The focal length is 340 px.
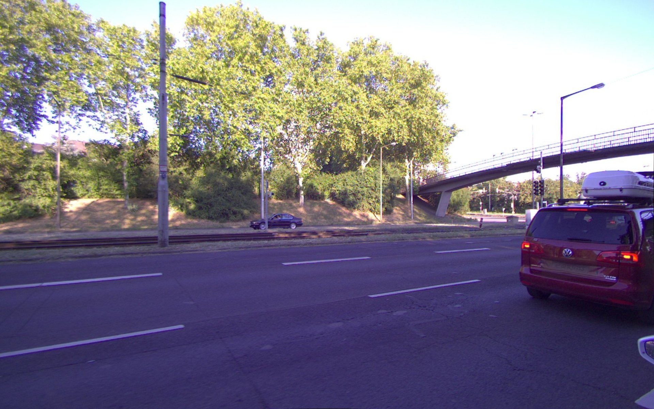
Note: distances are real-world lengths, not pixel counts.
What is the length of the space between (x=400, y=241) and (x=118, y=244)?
9795 millimetres

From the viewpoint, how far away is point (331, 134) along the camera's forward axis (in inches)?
2121

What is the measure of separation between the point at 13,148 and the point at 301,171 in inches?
1100

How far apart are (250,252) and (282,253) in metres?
0.97

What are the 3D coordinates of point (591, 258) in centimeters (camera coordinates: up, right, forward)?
(-70, 367, 470)

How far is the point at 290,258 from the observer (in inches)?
348

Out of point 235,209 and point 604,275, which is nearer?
point 604,275

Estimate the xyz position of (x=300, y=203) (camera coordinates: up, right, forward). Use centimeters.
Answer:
(39, -379, 4373)

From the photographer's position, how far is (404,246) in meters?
11.6

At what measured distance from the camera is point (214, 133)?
116ft

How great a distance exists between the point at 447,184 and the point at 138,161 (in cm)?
4194

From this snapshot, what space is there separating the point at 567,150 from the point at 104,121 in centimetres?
4403

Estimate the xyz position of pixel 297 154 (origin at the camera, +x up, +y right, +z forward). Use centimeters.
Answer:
(674, -425, 4458)

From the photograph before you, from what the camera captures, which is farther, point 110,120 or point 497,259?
point 110,120

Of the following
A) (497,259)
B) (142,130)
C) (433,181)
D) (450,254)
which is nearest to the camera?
(497,259)

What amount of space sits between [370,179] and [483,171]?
14.7 m

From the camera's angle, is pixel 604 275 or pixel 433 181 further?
pixel 433 181

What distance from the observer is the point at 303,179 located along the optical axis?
44.3 metres

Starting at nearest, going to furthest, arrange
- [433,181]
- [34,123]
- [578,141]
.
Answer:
1. [578,141]
2. [34,123]
3. [433,181]

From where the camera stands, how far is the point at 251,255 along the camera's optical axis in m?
9.10

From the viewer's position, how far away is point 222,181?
120 feet

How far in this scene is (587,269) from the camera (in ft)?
15.6

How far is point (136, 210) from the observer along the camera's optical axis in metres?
33.1
